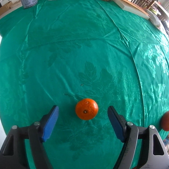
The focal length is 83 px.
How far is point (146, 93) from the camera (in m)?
0.158
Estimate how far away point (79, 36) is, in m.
0.156
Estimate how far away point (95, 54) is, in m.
0.153
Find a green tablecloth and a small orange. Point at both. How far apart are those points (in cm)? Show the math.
Green tablecloth: at (70, 56), depth ≈ 14.6 cm
Small orange: at (86, 109), depth ≈ 11.2 cm
Offset in the image plane ≈ 9.1 cm
Depth offset = 14.6 - 11.2 = 3.4 cm
Total distance = √(offset in the image plane² + depth offset²) = √(9.1² + 3.4²) = 9.7 cm
